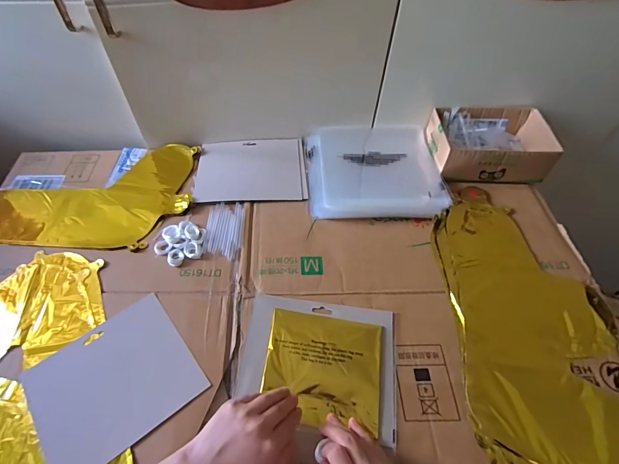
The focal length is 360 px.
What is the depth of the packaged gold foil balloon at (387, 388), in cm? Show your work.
Opposite edges: (233, 388), (396, 388)
True size ≈ 21.4 cm
Apparent size = 396 − 233 = 163 px
Depth = focal length × true size / apparent size = 360 × 21.4 / 163 = 47.3 cm
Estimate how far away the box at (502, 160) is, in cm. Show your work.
Opposite edges: (427, 147), (562, 147)
True size ≈ 23.8 cm
Apparent size = 562 − 427 = 135 px
Depth = focal length × true size / apparent size = 360 × 23.8 / 135 = 63.5 cm
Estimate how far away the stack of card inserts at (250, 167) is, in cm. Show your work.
Opposite edges: (195, 172), (304, 169)
True size ≈ 20.5 cm
Apparent size = √((304 − 195)² + (172 − 169)²) = 109 px
Depth = focal length × true size / apparent size = 360 × 20.5 / 109 = 67.7 cm
